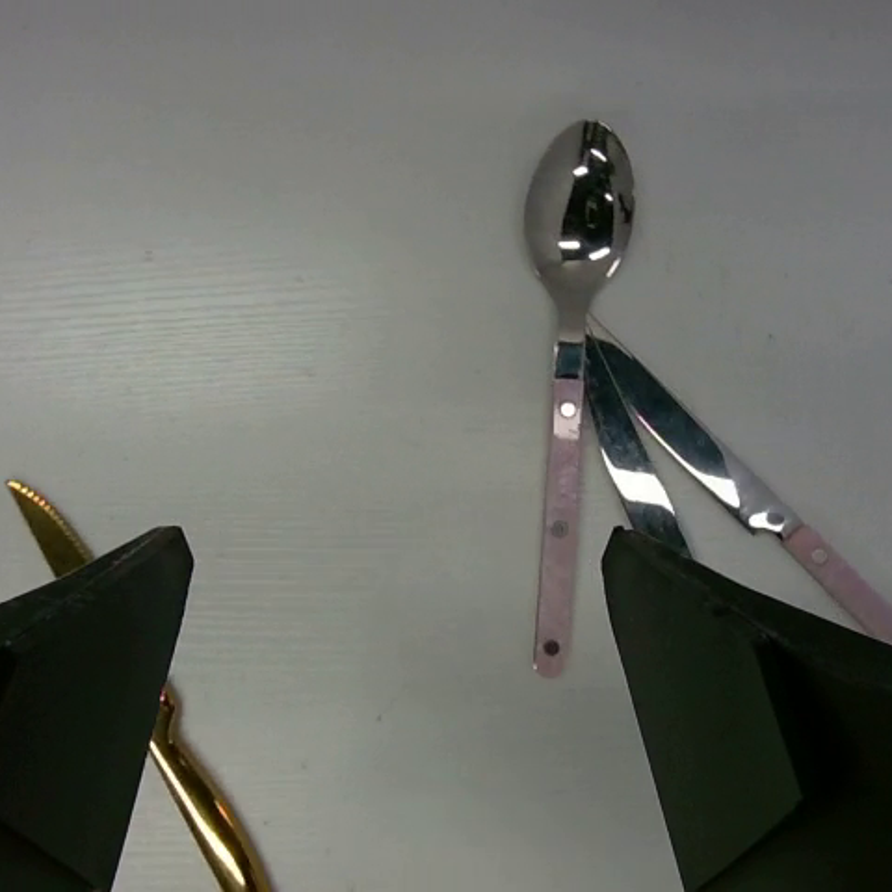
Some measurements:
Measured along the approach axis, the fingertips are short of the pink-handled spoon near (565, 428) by 4.4 in.
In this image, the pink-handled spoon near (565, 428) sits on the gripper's right.
